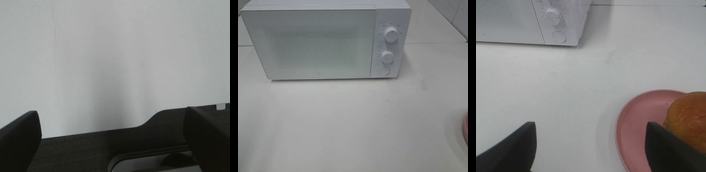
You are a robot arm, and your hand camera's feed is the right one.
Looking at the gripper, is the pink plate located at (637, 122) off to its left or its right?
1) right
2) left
1) right
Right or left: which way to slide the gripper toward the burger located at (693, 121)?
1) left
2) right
2) right
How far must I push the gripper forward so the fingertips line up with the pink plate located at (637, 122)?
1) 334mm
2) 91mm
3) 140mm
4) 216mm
4) 216mm
